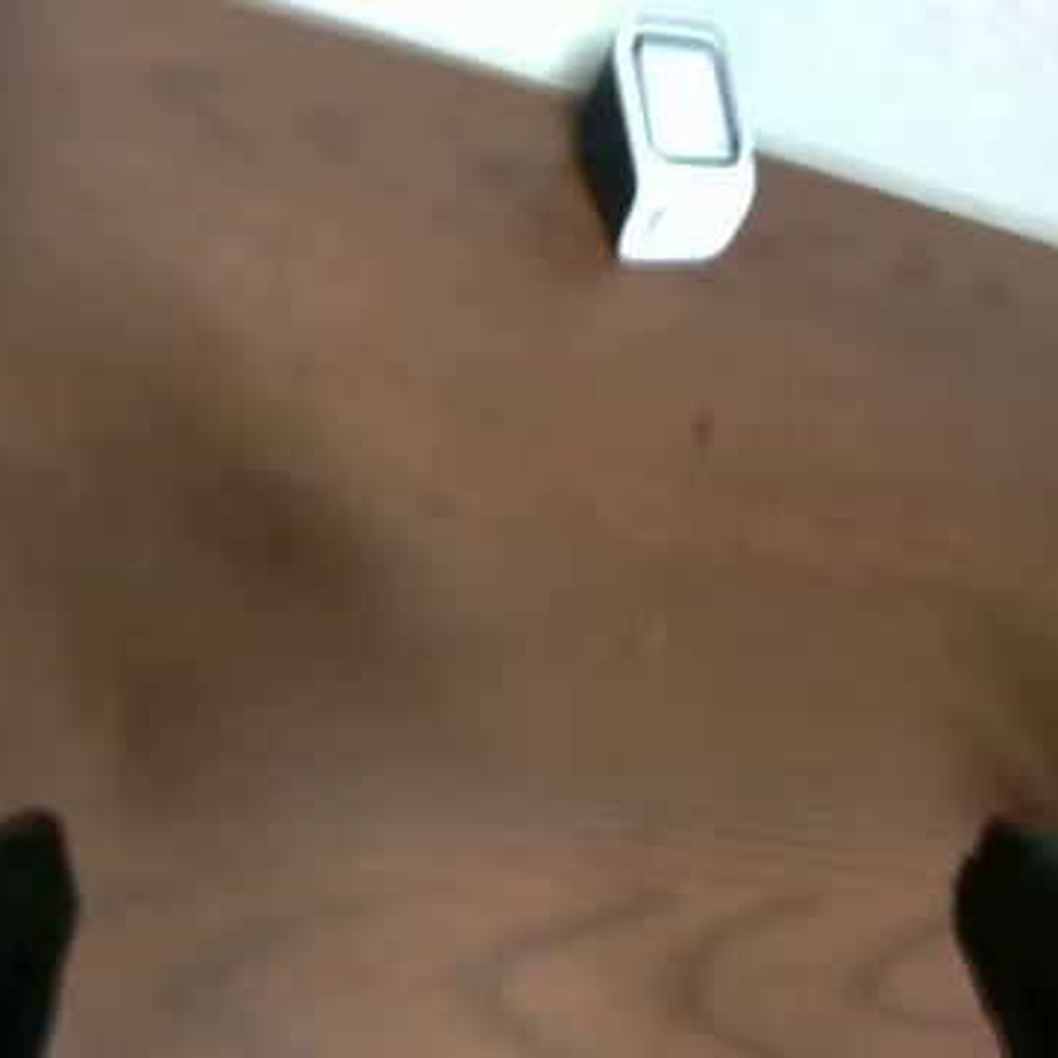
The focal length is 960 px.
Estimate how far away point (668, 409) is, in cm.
57.0
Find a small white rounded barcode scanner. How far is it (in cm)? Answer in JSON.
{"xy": [668, 163], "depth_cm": 56.9}
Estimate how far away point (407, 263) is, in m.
0.548
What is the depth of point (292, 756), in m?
0.409
